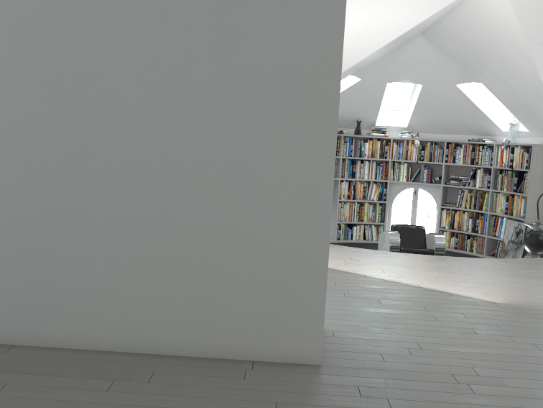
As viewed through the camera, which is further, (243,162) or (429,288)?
(429,288)

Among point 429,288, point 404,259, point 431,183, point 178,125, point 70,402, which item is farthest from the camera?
point 431,183

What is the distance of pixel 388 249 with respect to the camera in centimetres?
920

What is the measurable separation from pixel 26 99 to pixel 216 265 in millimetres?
1311

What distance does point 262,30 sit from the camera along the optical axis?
3247 millimetres

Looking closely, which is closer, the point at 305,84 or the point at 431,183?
the point at 305,84

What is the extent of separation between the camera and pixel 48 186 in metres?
3.35

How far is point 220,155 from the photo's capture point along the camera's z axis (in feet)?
10.9

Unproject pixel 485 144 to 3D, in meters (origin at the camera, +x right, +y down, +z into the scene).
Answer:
(3.64, -1.02, 10.88)

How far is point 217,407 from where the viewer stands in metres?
2.80

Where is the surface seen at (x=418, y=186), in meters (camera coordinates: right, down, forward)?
(2.72, -0.32, 11.80)

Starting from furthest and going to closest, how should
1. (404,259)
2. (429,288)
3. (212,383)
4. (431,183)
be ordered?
(431,183) → (404,259) → (429,288) → (212,383)

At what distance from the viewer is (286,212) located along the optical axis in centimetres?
334

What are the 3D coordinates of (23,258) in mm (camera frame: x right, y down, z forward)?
(-1324, 291, 3389)

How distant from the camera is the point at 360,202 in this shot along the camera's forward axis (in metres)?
11.7

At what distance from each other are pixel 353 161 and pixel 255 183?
27.0ft

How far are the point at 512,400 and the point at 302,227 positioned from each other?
133 cm

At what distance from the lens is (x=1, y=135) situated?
3328mm

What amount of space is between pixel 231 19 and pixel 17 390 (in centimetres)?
204

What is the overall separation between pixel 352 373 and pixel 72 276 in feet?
5.13

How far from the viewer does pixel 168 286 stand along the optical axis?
11.1ft

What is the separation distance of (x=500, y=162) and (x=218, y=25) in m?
8.21

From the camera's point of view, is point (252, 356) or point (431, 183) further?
point (431, 183)
